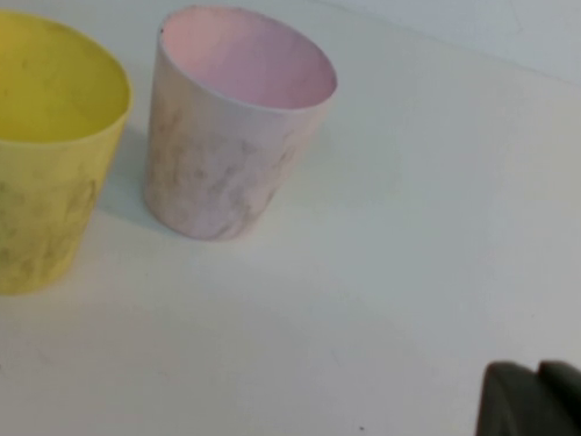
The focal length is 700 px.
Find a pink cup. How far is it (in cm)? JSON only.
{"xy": [232, 122], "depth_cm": 31.1}
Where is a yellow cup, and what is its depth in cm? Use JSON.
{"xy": [0, 152], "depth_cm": 24.3}
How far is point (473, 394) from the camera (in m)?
0.365
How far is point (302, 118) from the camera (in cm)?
32.0
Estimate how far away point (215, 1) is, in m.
0.604
